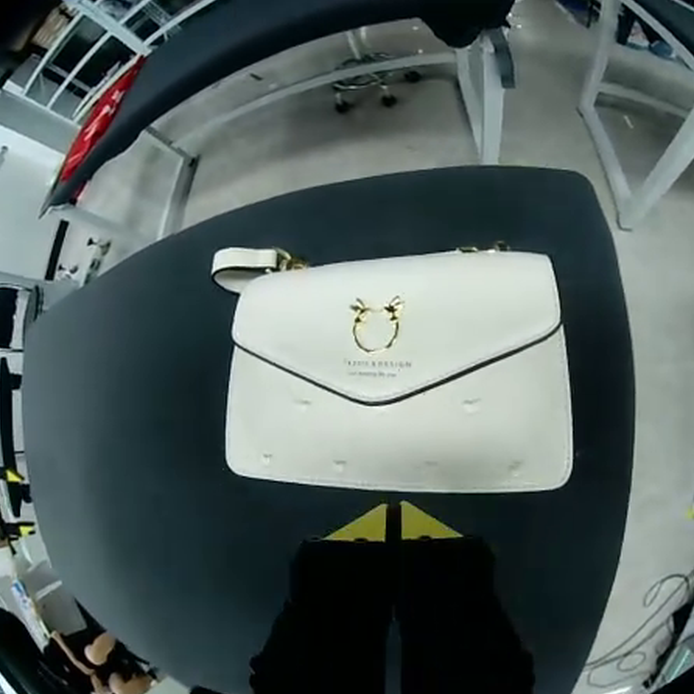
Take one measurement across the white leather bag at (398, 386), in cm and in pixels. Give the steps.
Physical size ≈ 12.5 cm
Edge pixels: (398, 257), (398, 490)
Size in pixels = 490 - 257 = 233 px
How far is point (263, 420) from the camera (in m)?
0.18
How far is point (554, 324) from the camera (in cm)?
14.7
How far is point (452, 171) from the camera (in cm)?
22.5
